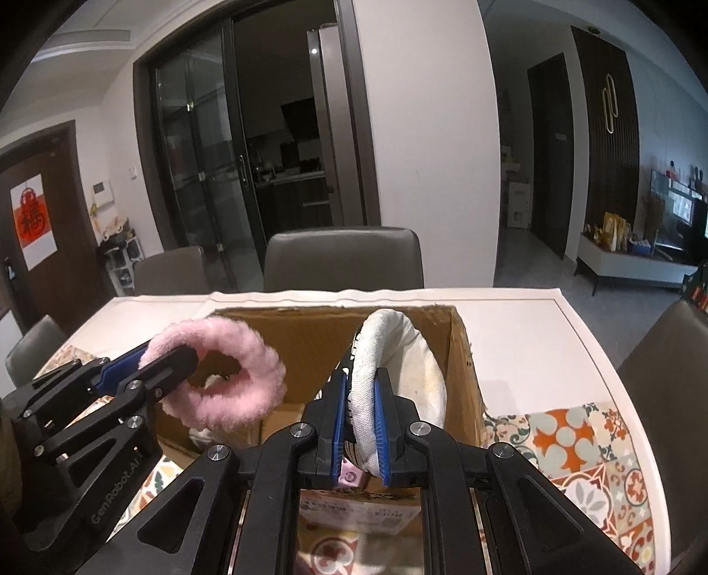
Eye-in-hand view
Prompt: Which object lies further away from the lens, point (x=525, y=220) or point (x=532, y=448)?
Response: Looks like point (x=525, y=220).

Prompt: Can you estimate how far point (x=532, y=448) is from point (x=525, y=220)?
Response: roughly 3360 millimetres

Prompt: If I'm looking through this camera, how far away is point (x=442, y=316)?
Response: Approximately 206 millimetres.

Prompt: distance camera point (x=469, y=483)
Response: Somewhere near 62 millimetres.

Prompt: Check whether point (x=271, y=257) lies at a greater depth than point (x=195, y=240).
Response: no

